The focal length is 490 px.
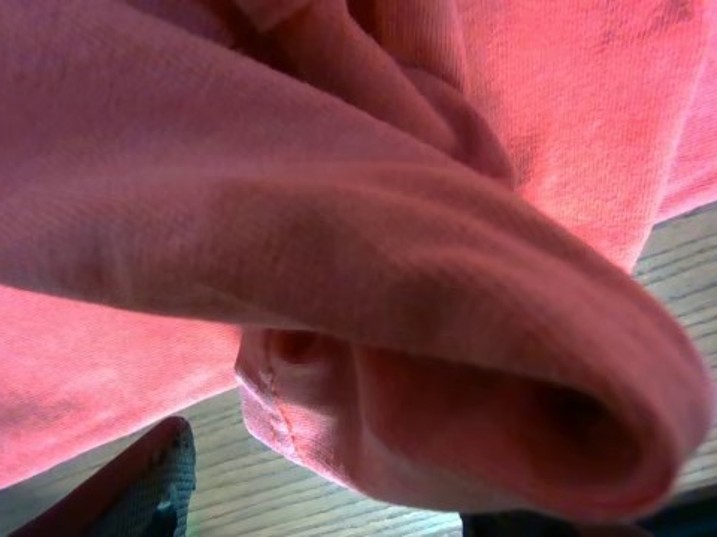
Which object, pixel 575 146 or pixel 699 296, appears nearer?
pixel 575 146

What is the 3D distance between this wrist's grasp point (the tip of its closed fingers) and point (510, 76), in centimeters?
8.3

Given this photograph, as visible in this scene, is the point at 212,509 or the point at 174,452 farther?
the point at 212,509

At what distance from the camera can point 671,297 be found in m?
0.137

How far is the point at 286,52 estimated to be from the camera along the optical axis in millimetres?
86

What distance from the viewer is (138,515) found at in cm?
6.7

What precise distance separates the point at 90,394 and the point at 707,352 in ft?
0.581

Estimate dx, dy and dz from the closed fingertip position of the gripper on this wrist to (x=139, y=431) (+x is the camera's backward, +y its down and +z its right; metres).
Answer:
(-0.047, 0.016, -0.059)

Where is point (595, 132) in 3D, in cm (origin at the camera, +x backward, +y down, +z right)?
(-10.7, -2.9, 5.0)

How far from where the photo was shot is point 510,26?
9.6 centimetres

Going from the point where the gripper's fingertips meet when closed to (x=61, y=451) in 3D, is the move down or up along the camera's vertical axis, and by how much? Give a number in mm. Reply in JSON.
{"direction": "down", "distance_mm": 19}

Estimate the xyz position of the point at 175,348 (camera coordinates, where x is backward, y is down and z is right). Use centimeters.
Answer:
(-12.6, 2.1, -4.9)

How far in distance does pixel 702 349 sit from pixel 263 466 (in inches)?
5.36

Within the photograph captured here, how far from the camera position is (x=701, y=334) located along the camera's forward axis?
144 millimetres

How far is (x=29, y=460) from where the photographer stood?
0.434 feet

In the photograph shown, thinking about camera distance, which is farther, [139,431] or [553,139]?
[139,431]

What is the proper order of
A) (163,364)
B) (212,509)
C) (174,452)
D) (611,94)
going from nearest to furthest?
(174,452), (611,94), (163,364), (212,509)

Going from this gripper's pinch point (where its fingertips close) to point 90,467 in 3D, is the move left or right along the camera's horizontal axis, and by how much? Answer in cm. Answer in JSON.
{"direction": "left", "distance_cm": 7.8}

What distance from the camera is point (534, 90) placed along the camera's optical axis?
10.2cm

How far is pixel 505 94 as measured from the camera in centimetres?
10.2

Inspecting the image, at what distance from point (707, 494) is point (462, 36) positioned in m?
0.181

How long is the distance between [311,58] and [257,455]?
4.73 inches

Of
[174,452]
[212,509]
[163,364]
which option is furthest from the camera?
[212,509]

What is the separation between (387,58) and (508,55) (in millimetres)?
28

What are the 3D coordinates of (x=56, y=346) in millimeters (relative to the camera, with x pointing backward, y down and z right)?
(-124, 21, -82)

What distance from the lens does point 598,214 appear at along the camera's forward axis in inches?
4.50

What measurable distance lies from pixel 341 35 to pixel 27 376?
4.77 inches
